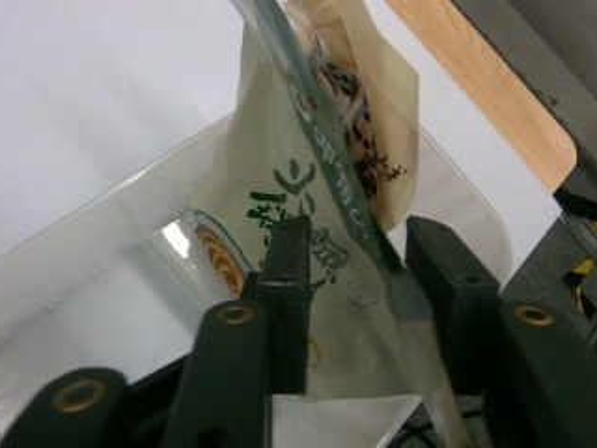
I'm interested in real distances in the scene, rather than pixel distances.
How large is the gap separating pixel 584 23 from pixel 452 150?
1.574 meters

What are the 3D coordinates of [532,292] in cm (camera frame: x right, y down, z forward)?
(61.9, 18.0, 102.8)

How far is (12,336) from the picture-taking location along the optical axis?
20.1 centimetres

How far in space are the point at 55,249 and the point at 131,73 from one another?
0.377 ft

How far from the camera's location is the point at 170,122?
25.2 centimetres

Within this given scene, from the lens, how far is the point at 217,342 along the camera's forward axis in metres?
0.064

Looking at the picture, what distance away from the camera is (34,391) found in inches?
7.76

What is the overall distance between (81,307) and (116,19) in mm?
179

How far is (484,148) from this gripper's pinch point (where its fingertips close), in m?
0.247

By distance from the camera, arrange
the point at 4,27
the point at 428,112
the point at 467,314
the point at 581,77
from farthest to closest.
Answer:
the point at 581,77 > the point at 428,112 > the point at 4,27 > the point at 467,314

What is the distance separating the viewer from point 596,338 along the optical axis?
40.10 inches

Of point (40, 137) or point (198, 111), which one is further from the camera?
point (198, 111)

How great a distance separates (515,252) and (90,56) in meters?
0.314

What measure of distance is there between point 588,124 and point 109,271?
1505mm

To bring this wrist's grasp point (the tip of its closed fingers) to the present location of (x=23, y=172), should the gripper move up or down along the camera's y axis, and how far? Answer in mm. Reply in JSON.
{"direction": "up", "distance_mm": 36}

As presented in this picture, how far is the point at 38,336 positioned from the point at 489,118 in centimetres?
35.9

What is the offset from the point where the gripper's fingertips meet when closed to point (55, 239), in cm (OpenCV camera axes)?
(-14.1, 0.0, 10.4)

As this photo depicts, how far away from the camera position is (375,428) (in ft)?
0.736

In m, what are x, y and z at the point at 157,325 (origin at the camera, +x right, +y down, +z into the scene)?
(-0.074, 0.054, 0.218)

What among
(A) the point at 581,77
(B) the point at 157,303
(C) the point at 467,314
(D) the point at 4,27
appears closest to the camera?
(C) the point at 467,314

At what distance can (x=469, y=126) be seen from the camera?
12.32 inches

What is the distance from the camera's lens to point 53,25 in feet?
0.823

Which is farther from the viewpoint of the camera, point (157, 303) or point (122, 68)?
point (122, 68)

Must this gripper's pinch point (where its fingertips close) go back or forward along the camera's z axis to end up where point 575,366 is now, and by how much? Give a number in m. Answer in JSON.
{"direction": "back", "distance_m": 0.056}

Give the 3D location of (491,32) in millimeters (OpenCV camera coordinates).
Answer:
(619, -612, 1252)

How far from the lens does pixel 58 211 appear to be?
0.223 metres

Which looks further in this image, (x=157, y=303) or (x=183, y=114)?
(x=183, y=114)
